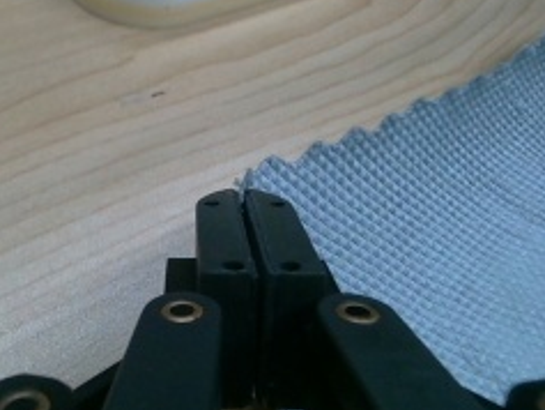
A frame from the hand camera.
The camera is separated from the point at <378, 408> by 6 cm.
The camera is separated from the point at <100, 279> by 12 cm.
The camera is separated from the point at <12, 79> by 16 cm.
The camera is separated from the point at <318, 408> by 8 cm.
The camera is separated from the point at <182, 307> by 7 cm.
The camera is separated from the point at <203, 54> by 19 cm.
